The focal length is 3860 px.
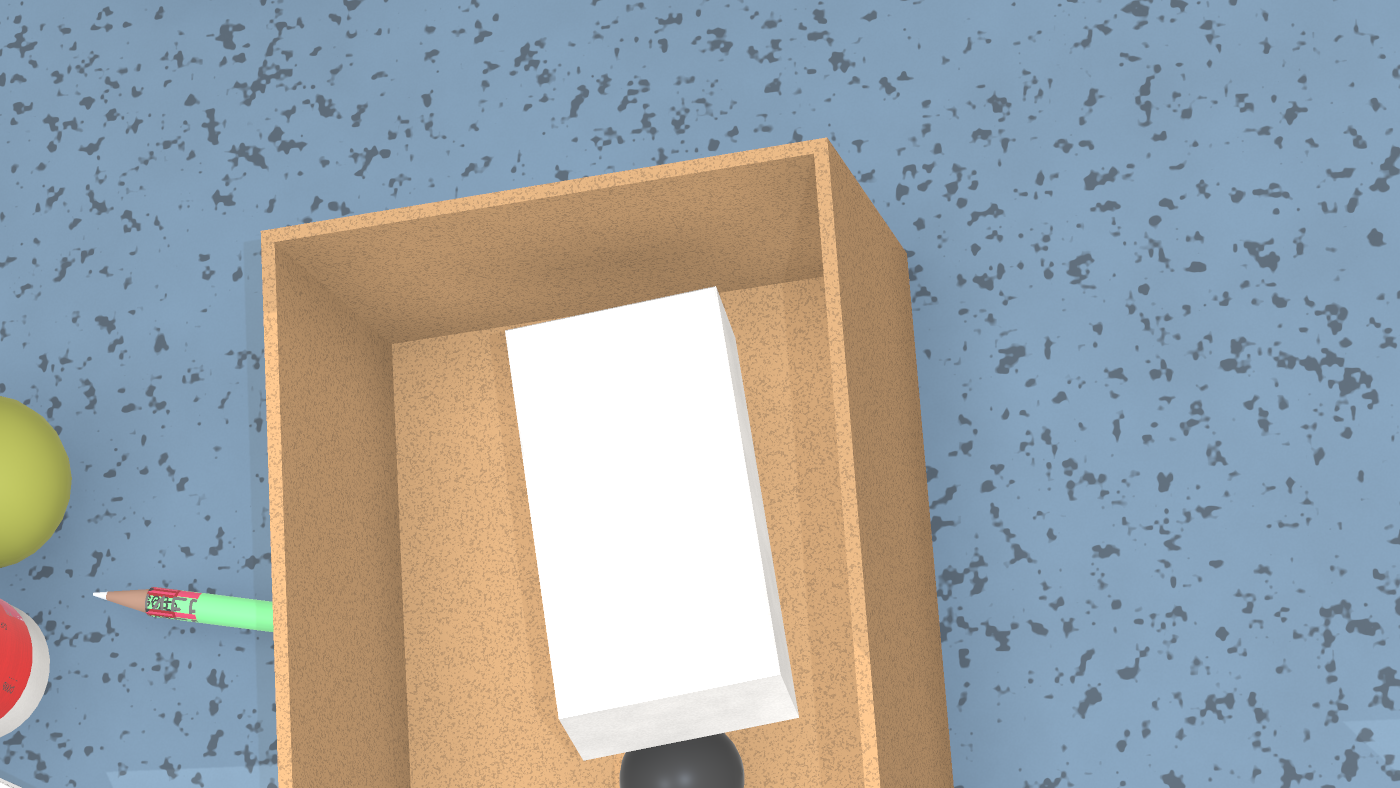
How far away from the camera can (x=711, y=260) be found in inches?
53.63

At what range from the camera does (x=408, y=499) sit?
1404mm

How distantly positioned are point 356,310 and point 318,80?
0.12 meters

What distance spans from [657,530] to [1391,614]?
0.25 m

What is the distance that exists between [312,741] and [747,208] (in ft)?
0.76

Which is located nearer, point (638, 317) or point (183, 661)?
point (638, 317)

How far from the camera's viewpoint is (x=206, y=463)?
143.4cm

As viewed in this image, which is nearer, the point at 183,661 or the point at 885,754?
the point at 885,754

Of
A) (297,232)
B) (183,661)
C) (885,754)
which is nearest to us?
(885,754)

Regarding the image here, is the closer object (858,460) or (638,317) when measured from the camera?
(858,460)

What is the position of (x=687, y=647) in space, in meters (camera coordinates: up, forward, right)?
(-0.084, 1.274, -0.004)

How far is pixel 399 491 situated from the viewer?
55.37 inches

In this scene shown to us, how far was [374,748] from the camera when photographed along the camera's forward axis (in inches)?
52.77

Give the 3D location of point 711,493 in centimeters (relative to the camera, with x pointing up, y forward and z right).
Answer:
(-3.3, 129.5, 0.4)

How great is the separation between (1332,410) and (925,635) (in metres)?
0.16

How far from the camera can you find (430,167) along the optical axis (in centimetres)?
144.4

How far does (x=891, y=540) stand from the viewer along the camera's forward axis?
1278mm

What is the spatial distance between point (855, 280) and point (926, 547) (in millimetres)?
109

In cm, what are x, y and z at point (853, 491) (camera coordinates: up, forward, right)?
(-3.1, 123.4, 4.9)

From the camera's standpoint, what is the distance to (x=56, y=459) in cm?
141.2

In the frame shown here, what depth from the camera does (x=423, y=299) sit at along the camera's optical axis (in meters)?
1.38

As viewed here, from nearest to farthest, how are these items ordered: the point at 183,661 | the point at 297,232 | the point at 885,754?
the point at 885,754 → the point at 297,232 → the point at 183,661

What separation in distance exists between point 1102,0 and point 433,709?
35.0 cm
